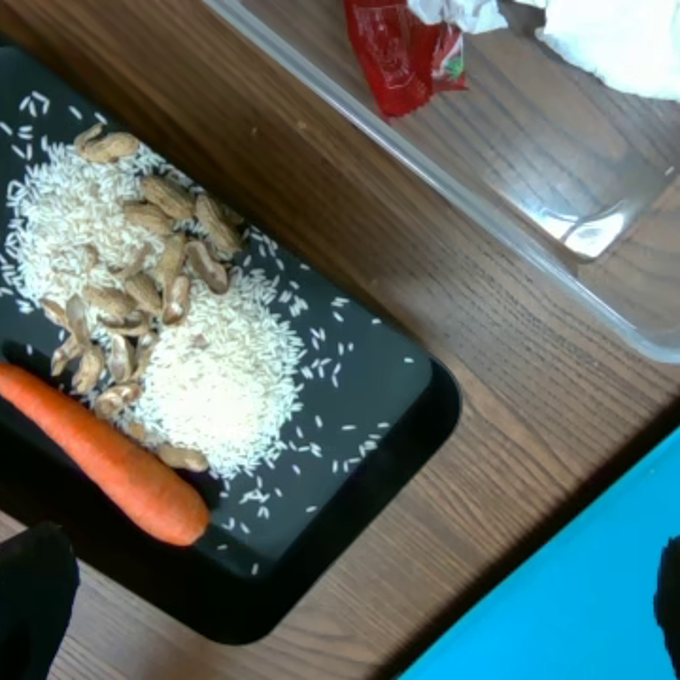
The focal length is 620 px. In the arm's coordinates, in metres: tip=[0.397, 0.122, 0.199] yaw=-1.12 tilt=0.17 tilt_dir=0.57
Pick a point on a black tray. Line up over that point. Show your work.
Black tray: pixel (352, 378)
Where the gripper would land: (376, 290)
Gap right in the image: about -0.012 m
Gap up in the image: about -0.044 m
Image right, in the arm's axes = (cos(yaw), sin(yaw)) = (cos(-1.12), sin(-1.12)) = (0.436, -0.900)
Image up, in the arm's axes = (-sin(yaw), cos(yaw)) = (0.900, 0.436)
Move = gap right * image right + gap up * image up = -0.012 * (0.436, -0.900) + (-0.044) * (0.900, 0.436) = (-0.045, -0.008) m
Goal = tip + move = (0.397, 0.122) + (-0.045, -0.008) = (0.352, 0.114) m
Length of the move = sqrt((-0.045)^2 + (-0.008)^2) = 0.046 m
Already lined up (within 0.02 m)? 0.046 >= 0.02, so no
